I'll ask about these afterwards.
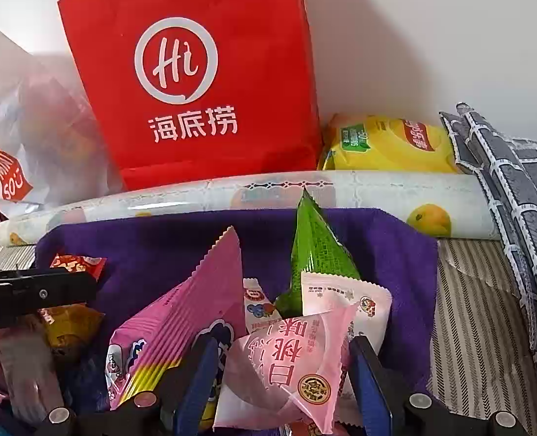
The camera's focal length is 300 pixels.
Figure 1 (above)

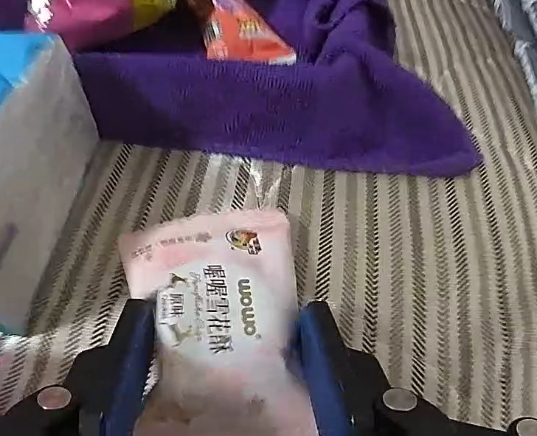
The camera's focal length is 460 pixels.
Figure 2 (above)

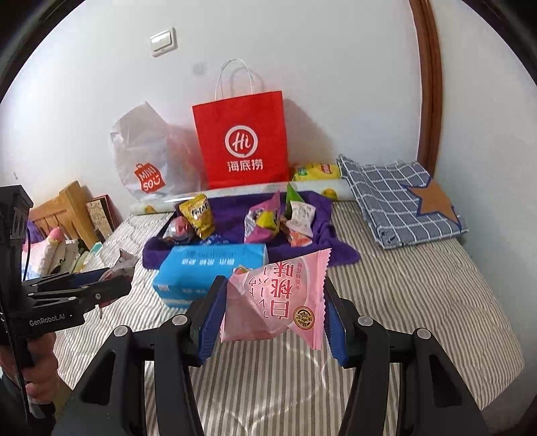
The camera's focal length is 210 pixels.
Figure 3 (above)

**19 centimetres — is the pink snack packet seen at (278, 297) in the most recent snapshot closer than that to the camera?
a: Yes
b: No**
a

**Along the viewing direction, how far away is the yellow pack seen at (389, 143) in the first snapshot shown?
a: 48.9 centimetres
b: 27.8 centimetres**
b

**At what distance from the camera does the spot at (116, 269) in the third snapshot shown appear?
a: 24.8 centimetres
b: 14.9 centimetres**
b

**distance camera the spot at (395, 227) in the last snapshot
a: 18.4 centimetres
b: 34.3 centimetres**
b

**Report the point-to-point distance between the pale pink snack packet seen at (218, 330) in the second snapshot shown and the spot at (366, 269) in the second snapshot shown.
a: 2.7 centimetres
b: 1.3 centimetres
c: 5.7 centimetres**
c

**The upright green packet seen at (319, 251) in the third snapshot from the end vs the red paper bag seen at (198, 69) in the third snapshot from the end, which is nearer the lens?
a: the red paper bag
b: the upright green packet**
b

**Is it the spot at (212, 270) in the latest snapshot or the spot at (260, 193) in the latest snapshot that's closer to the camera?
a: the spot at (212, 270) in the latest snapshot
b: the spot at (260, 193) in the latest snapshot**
a

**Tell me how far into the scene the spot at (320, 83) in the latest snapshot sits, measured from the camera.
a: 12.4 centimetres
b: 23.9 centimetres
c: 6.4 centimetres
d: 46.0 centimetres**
d

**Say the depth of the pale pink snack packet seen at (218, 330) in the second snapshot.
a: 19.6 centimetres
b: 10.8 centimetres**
b

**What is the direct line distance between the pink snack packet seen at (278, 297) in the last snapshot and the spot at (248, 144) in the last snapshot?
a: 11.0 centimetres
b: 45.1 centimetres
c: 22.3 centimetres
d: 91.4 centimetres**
b

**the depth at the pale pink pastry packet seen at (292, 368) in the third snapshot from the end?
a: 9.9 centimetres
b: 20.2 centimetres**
a

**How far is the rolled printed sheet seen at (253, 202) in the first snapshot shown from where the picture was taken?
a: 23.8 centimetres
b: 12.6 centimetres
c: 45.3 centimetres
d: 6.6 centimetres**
a

